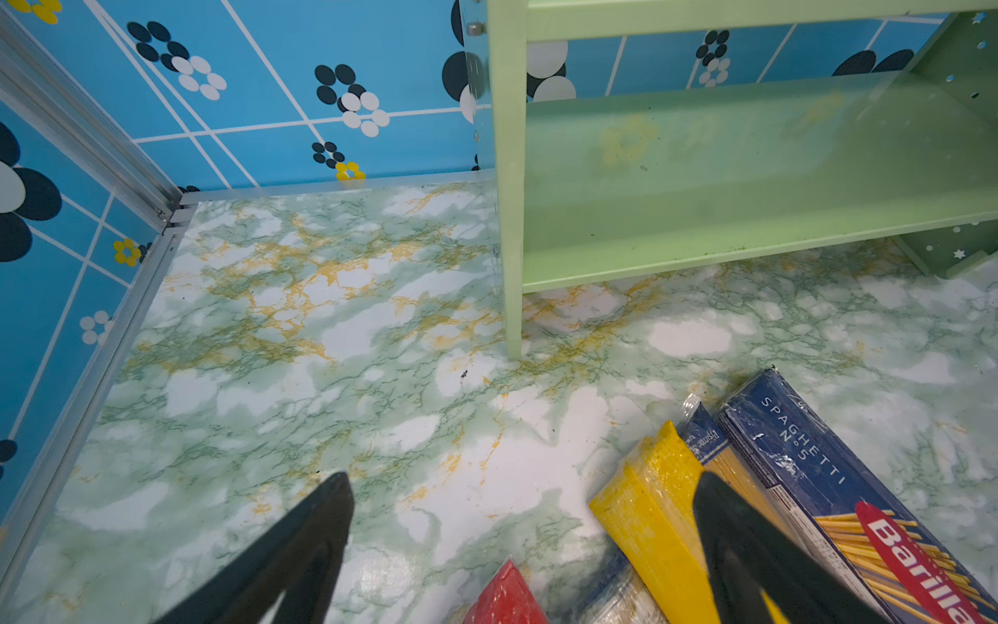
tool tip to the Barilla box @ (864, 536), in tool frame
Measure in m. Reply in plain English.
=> Reaching the Barilla box @ (864, 536) means the fingers travel 0.236 m right, 0.162 m down and 0.079 m forward.
